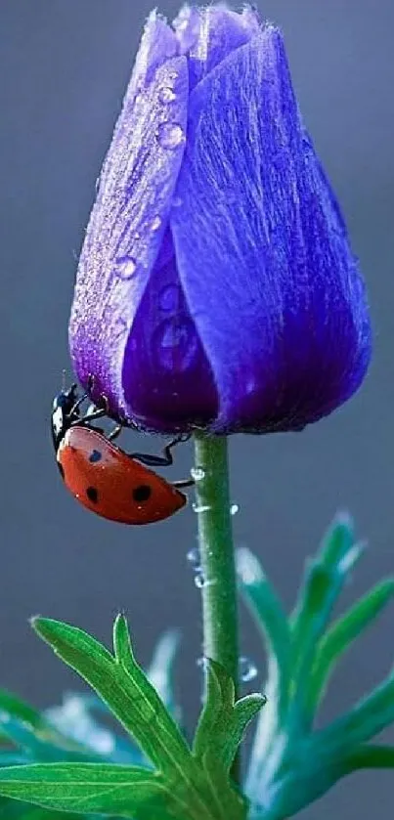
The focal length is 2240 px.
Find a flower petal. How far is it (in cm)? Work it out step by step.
Position in the image: (267, 249)
Edge pixels: (235, 53), (293, 428)
Size in pixels = √((293 - 235)² + (428 - 53)²) = 379 px
Actual size ≈ 1.8 cm
Depth = focal length × actual size / size in pixels = 2240 × 1.8 / 379 = 10.6 cm
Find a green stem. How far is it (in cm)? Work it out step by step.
Position in the image: (216, 553)
Edge pixels: (206, 436), (236, 690)
Size in pixels = √((236 - 206)² + (690 - 436)²) = 256 px
Actual size ≈ 1.3 cm
Depth = focal length × actual size / size in pixels = 2240 × 1.3 / 256 = 11.4 cm
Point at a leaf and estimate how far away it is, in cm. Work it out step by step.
Position in the image: (319, 600)
Edge pixels: (299, 713), (346, 516)
Size in pixels = √((346 - 299)² + (713 - 516)²) = 203 px
Actual size ≈ 1.2 cm
Depth = focal length × actual size / size in pixels = 2240 × 1.2 / 203 = 13.2 cm
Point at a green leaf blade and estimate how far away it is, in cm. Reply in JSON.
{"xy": [120, 688], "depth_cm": 10.8}
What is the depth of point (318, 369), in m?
0.106
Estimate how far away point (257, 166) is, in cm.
10.4
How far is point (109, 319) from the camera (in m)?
0.104
